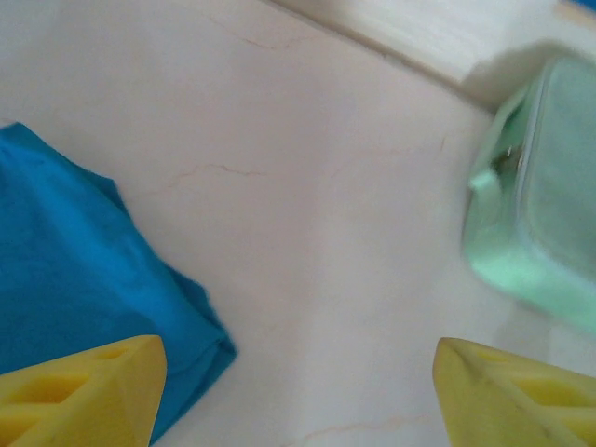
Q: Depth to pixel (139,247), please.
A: approx. 12.7 inches
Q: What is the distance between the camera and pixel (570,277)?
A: approx. 12.0 inches
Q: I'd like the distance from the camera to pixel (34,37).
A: approx. 14.9 inches
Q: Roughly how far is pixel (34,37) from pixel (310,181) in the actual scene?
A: approx. 12.8 inches
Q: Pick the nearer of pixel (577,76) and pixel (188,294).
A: pixel (188,294)
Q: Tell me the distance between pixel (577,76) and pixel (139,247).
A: approx. 18.6 inches
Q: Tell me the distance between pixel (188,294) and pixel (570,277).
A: approx. 12.8 inches
